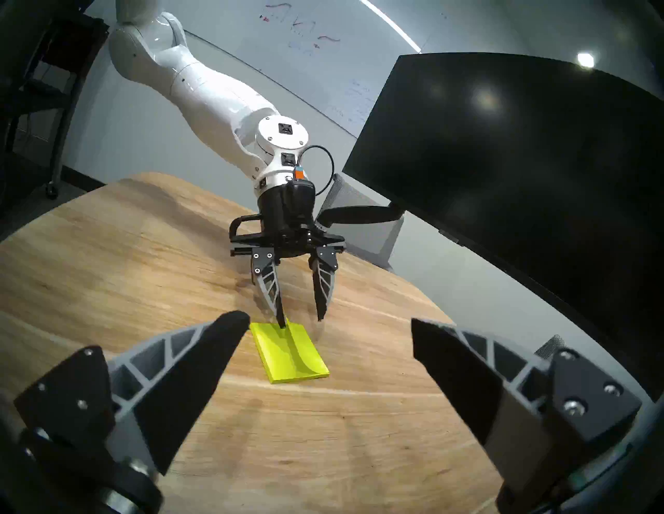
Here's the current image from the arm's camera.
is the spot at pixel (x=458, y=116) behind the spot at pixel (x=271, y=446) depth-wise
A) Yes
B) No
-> A
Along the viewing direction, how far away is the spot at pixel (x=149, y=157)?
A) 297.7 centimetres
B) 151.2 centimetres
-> B
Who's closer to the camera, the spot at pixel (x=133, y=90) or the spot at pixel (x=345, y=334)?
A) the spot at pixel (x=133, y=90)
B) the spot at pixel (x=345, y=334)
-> B
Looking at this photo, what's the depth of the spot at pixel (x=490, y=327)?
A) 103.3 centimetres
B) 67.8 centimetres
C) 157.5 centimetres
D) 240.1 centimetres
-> D
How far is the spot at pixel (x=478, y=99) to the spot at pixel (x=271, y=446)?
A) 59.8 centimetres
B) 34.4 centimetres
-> A
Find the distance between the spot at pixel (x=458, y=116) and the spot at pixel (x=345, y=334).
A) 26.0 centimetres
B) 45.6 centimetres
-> B
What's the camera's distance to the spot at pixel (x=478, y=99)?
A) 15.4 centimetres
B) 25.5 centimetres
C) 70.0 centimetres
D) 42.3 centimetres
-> D
